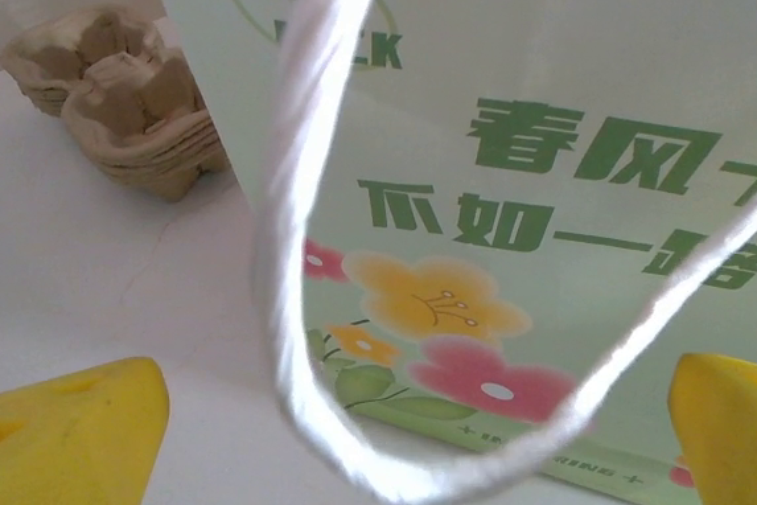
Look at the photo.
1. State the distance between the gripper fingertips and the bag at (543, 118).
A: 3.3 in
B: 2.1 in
B
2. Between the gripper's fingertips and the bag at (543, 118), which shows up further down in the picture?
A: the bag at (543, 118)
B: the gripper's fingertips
B
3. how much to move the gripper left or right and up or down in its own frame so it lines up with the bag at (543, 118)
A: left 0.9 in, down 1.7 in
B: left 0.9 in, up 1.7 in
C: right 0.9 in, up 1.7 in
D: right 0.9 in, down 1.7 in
C
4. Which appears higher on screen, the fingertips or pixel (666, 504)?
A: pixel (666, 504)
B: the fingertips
B
